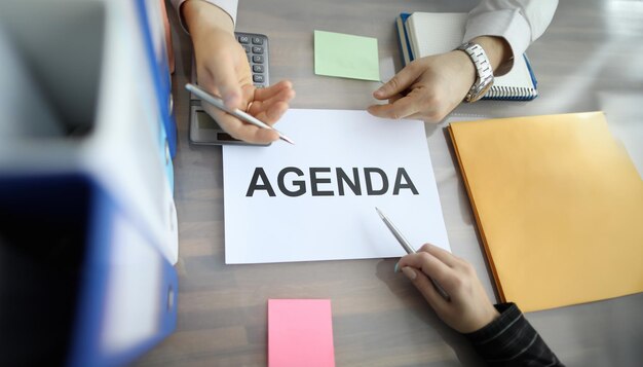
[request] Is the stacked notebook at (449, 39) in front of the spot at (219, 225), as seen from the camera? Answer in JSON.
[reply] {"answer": false}
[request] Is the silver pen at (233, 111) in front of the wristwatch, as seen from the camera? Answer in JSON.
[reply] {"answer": true}
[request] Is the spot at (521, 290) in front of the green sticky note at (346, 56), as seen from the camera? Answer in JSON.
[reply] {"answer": true}
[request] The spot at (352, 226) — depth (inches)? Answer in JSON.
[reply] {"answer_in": 20.2}
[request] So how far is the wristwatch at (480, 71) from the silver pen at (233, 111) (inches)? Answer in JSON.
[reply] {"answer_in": 13.1}
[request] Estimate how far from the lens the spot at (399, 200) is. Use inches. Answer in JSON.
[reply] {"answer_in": 21.2}
